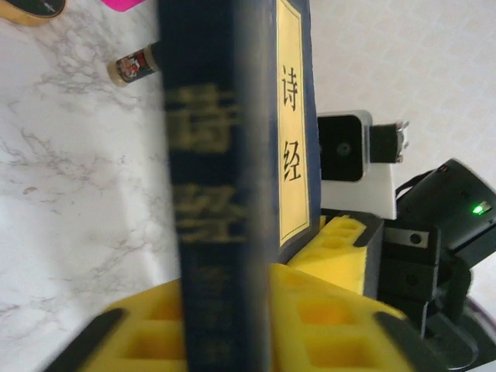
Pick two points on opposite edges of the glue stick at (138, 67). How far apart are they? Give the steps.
Actual size ≈ 3.4 cm
Edges: (132, 54), (142, 76)
Size in pixels = √((142 − 132)² + (76 − 54)²) = 24 px
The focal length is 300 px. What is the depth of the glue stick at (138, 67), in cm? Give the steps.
Depth = focal length × actual size ÷ size in pixels = 300 × 3.4 ÷ 24 = 42.5 cm
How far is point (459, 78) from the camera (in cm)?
58.1
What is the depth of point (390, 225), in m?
0.177
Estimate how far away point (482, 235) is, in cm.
22.2
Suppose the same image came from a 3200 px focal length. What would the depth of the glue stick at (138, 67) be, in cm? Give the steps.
Depth = focal length × actual size ÷ size in pixels = 3200 × 3.4 ÷ 24 = 453.3 cm
